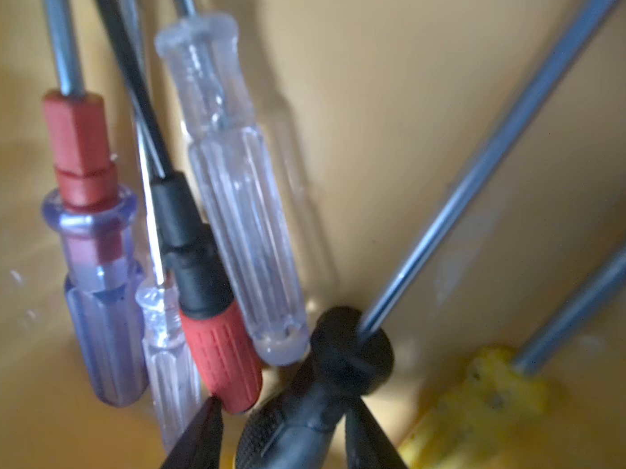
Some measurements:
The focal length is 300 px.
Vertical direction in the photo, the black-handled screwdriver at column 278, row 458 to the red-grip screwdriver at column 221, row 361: up.
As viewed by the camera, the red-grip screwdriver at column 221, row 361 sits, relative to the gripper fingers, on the left.
